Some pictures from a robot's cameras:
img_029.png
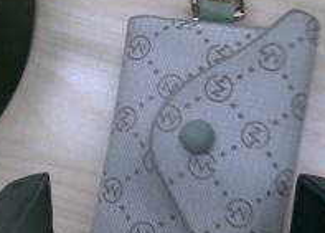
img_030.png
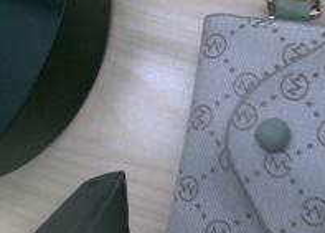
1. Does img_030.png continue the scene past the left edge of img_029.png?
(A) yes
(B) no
(A)
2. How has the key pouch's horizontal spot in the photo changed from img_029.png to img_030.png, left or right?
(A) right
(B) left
(A)
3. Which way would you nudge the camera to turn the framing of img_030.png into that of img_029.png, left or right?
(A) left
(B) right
(B)
